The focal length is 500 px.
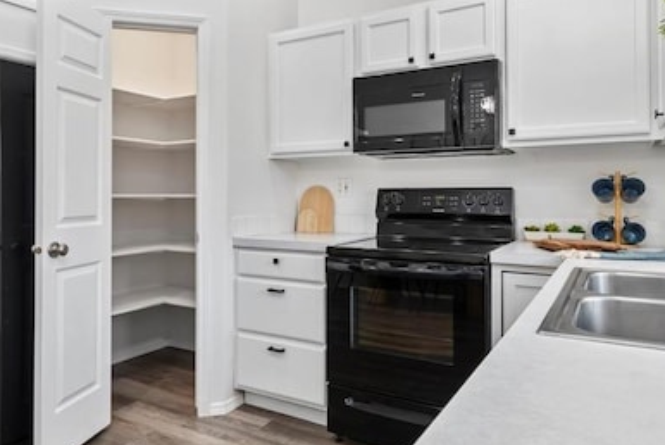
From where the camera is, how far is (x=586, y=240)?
2293mm

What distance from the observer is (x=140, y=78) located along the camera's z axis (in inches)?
137

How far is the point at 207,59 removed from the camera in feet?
8.39

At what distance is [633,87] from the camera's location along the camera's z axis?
1.95 m

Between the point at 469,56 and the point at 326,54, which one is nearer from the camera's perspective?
the point at 469,56

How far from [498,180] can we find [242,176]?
136 centimetres

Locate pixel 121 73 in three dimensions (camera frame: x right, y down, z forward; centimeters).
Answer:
(-148, -105, 345)

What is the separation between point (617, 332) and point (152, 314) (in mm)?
3311

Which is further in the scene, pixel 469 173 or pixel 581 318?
pixel 469 173

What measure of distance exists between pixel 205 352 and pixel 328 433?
2.42ft

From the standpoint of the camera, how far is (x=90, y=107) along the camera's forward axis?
2.27m

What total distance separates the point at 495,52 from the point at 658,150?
0.86 metres

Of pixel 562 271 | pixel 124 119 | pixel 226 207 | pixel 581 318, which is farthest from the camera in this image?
pixel 124 119

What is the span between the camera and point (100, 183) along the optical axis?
7.70ft

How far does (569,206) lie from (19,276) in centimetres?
251

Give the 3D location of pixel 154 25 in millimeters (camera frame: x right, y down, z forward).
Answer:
(-921, -1024, 2527)

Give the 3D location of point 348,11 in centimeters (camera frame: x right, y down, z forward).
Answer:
(10, -126, 289)

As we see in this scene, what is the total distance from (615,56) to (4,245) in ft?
8.61

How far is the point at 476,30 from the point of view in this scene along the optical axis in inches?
88.8

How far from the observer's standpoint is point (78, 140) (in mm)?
2194

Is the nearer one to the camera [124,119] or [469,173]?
[469,173]

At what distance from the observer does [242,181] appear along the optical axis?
2717mm

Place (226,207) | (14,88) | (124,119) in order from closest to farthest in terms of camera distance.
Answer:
(14,88) < (226,207) < (124,119)
